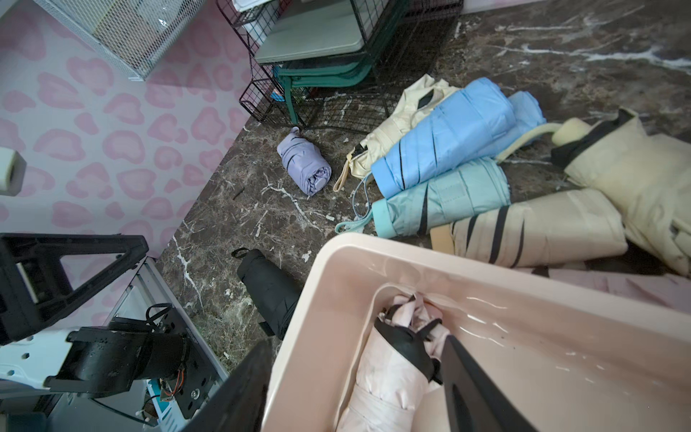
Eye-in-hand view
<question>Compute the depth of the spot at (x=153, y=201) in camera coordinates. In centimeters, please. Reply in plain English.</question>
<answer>In this image, the depth of the spot at (x=153, y=201) is roughly 60.3cm.</answer>
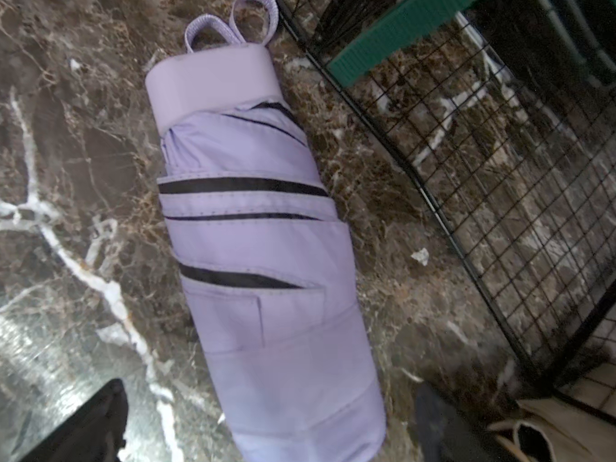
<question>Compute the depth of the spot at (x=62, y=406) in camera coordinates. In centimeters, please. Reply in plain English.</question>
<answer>In this image, the depth of the spot at (x=62, y=406) is roughly 11.7cm.</answer>
